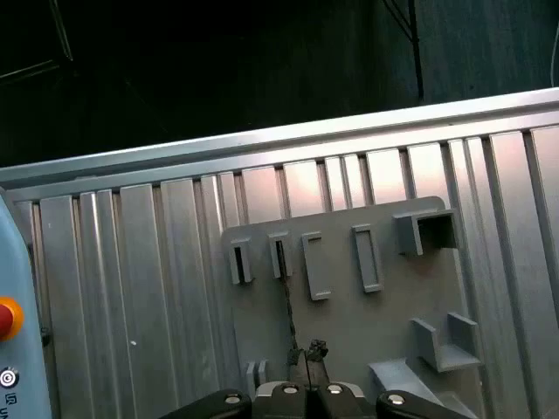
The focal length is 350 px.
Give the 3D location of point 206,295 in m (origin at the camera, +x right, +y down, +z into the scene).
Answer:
(-0.068, 0.077, 0.328)

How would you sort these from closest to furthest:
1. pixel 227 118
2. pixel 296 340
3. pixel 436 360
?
pixel 436 360 → pixel 296 340 → pixel 227 118

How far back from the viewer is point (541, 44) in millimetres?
1151

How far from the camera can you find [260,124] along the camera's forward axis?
1.160 m

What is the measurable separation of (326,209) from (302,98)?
3.016 ft

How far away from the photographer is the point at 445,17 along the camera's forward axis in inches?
46.30

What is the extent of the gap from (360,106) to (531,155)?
877 millimetres

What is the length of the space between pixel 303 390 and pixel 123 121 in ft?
4.064

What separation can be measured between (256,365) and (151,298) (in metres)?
0.118

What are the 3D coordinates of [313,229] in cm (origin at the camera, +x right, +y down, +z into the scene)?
(3.2, 1.4, 32.2)

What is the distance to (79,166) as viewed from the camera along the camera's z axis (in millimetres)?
340

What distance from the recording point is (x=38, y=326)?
1.047 ft

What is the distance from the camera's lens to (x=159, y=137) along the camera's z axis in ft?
3.821

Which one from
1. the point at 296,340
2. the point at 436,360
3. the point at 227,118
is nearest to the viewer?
the point at 436,360

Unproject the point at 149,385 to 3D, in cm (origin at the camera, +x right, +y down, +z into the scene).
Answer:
(-12.1, 16.2, 32.5)

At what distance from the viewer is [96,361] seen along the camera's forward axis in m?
0.326

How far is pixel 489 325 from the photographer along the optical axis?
322mm

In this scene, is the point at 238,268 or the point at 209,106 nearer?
the point at 238,268

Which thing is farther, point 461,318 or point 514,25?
point 514,25

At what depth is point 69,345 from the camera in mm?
327

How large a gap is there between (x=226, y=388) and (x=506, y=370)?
0.863 ft

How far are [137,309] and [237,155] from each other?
17.6cm

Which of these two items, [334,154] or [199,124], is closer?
[334,154]
